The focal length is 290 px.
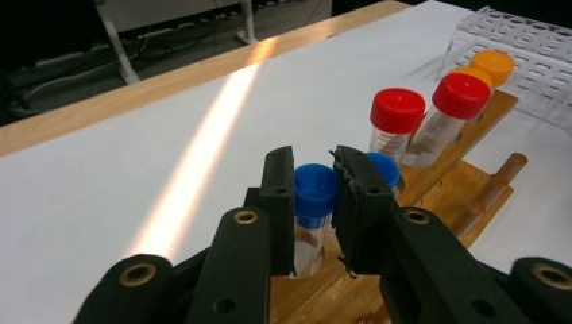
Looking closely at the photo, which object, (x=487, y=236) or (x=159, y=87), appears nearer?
(x=487, y=236)

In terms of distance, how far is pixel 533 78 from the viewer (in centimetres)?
30.5

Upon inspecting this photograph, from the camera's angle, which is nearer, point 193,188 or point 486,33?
point 193,188

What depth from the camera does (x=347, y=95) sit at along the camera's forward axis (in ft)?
1.178

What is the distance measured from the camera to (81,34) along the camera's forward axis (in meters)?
1.739

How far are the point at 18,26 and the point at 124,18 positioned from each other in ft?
2.030

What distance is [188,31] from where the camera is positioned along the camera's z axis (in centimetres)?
201.3

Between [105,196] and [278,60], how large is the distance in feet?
0.934

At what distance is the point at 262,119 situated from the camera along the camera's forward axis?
0.326 metres

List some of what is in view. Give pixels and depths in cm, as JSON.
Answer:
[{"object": "blue-capped tube", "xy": [315, 193], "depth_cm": 9.2}]

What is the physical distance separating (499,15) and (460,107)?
12.58 inches

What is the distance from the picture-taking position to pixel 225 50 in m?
1.825

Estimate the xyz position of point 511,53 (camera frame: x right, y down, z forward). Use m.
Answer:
(0.240, -0.116, 0.308)

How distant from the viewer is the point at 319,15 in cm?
220.1

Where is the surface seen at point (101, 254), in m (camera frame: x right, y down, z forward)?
(-0.136, 0.068, 0.215)

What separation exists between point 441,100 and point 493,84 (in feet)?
0.179

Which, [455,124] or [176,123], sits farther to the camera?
[176,123]

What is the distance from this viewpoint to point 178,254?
0.215 metres
